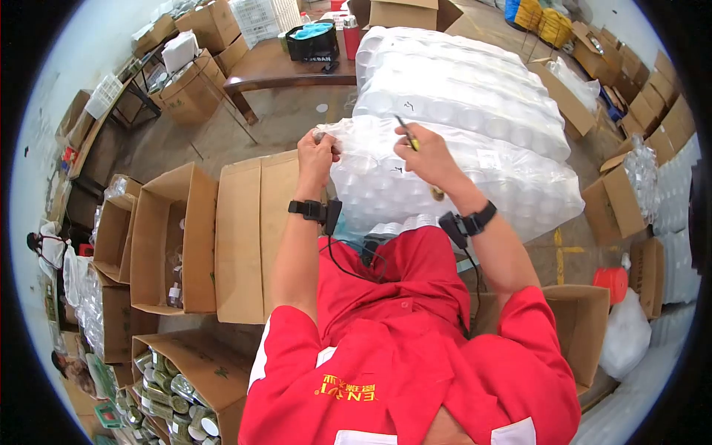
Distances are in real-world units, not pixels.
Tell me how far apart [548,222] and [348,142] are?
0.661 metres

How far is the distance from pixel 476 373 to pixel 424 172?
305 millimetres

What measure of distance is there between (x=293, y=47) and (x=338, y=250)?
104.5 cm

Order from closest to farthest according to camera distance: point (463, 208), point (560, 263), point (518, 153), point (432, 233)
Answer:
point (463, 208) → point (518, 153) → point (432, 233) → point (560, 263)

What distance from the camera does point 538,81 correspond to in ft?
1.764

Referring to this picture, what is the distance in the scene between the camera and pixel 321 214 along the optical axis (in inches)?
16.99

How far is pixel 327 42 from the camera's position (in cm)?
89.6

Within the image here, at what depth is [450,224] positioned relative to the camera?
38.2 cm

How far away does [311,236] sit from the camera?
400 mm

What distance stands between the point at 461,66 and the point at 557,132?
1.260ft

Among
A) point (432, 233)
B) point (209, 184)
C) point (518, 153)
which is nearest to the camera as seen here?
point (518, 153)

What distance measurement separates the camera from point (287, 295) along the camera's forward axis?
357 millimetres

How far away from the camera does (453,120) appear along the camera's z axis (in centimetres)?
56.5

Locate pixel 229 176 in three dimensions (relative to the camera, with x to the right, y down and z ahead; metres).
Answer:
(-0.573, -0.186, 0.887)

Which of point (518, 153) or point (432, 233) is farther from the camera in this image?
point (432, 233)

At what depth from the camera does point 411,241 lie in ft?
2.297

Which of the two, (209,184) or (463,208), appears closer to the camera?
(463,208)

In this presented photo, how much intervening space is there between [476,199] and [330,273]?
17.37 inches

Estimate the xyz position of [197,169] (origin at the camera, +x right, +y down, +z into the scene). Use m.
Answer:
(-0.670, -0.202, 0.760)

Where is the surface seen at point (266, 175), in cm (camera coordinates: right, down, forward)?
(-38.9, -18.1, 90.2)

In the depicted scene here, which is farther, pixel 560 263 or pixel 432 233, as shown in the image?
pixel 560 263

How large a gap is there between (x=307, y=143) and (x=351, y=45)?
0.866 meters

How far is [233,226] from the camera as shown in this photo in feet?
2.712
